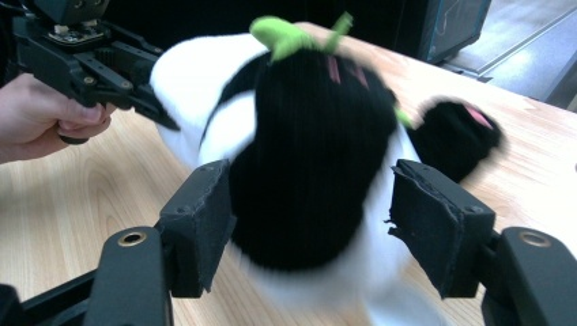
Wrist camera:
**Question:** Estimate, in the real 3D scene, the distance from the surface at (x=323, y=179) to the surface at (x=192, y=276). Give it in inches. Round it.
**Answer:** Estimated: 3 inches.

**Question:** between the surface at (x=323, y=179) and the surface at (x=445, y=76) which is further from camera
**Answer:** The surface at (x=445, y=76) is the farther one.

**Question:** Camera-to-panda seen at (x=313, y=136) range? Give it in inches. Round it.
**Answer:** 5 inches.

**Question:** How far is the surface at (x=192, y=276) from where the picture was taken? Give it in inches. Round it.
**Answer:** Around 3 inches.

**Question:** what's the real distance the surface at (x=196, y=294) to the panda seen at (x=313, y=136)
Give it in inches. Round it.
**Answer:** Roughly 3 inches.

**Question:** Please tell me the depth of the surface at (x=478, y=186) as seen from the camera. Give it in inches. Round it.
**Answer:** That's 11 inches.

**Question:** Next: depth of the surface at (x=18, y=212) minus depth of the surface at (x=113, y=101). Give it in inches. Round it.
**Answer:** It's 4 inches deeper.

